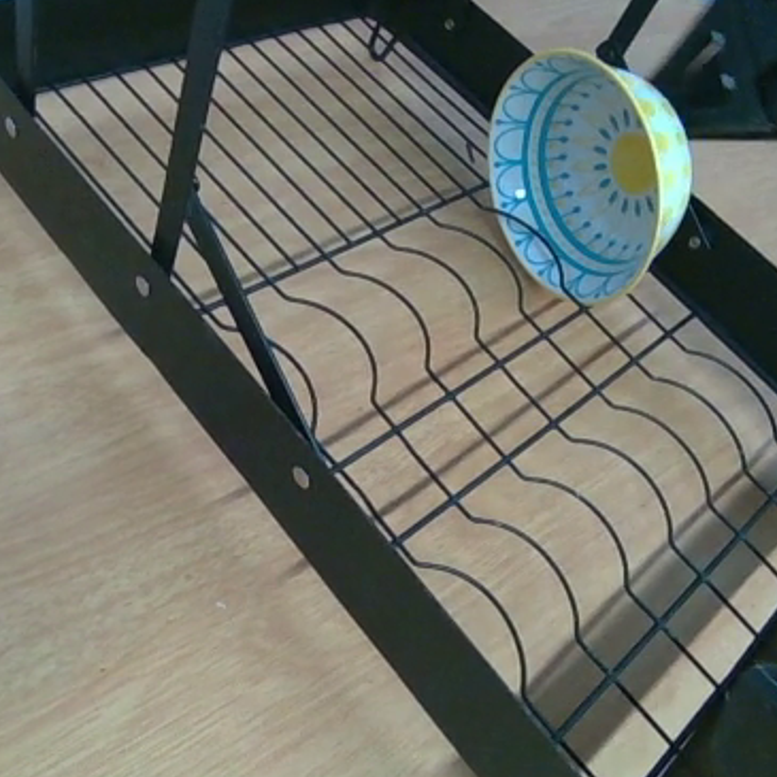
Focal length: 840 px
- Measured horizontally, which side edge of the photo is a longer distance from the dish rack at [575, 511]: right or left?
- Left
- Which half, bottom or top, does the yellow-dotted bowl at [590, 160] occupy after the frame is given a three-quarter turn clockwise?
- Top
